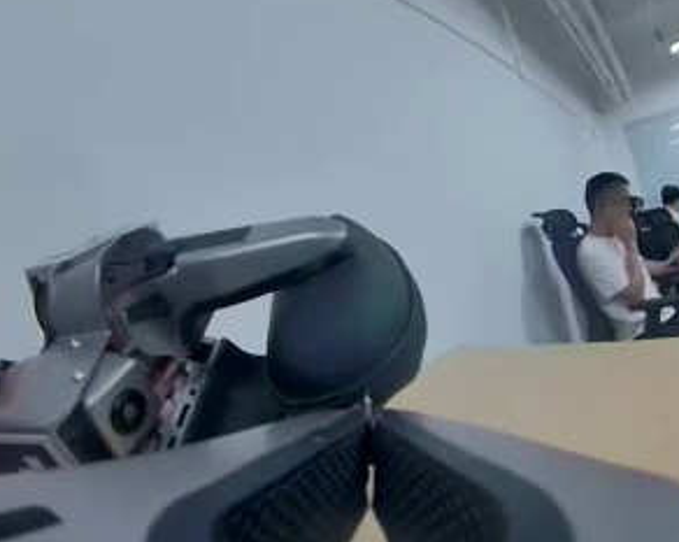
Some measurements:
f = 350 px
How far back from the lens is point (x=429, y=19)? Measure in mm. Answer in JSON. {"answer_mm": 1341}
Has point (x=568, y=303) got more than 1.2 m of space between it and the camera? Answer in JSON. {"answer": true}
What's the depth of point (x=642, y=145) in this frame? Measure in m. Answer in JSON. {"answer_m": 3.453}
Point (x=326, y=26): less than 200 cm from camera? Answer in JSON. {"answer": true}
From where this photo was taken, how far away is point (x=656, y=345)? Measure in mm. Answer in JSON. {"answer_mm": 619}
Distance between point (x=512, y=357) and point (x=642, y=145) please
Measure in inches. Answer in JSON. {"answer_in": 186.8}
